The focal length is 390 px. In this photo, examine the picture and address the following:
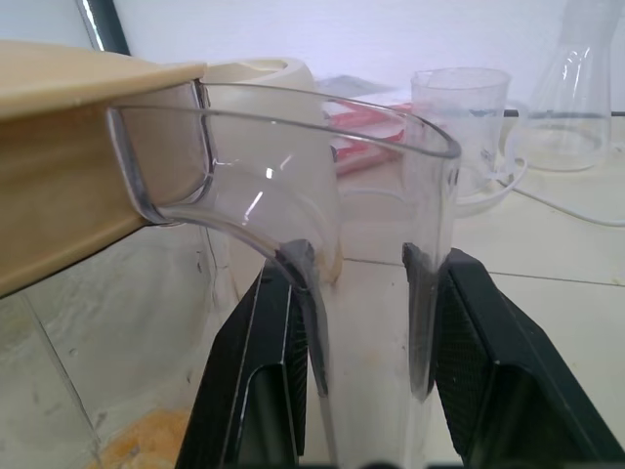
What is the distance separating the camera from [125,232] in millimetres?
72

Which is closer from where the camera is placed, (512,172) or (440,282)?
(440,282)

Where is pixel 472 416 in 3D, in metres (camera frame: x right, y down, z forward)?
(0.028, 0.031, 0.064)

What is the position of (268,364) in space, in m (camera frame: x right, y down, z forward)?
(-0.006, 0.021, 0.060)

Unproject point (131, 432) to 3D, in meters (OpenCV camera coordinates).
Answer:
(-0.072, 0.081, 0.156)

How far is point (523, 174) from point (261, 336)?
0.41m

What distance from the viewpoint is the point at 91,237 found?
0.07 meters

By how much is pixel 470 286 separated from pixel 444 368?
0.67 inches

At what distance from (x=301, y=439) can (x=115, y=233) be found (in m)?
0.05

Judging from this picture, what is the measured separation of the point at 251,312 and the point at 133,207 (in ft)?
0.10

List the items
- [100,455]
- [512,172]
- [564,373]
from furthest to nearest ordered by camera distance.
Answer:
[512,172]
[100,455]
[564,373]

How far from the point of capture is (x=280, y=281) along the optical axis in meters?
0.07

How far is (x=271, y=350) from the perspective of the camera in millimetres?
62

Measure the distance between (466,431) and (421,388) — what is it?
15 millimetres

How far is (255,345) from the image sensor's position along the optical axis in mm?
63

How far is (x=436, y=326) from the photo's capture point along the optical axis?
0.08 metres

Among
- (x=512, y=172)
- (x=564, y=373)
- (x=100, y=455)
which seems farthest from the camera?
(x=512, y=172)

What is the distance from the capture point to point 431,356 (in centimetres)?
7.8

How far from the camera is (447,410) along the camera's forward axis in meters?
0.07

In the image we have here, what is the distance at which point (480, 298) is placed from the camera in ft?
0.23

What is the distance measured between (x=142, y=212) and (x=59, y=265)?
17 millimetres
